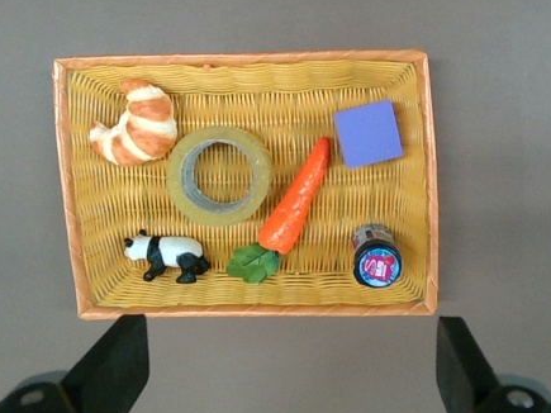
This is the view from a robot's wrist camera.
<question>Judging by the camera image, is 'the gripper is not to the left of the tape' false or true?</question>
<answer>true</answer>
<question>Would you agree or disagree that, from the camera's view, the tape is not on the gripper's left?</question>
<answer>disagree</answer>
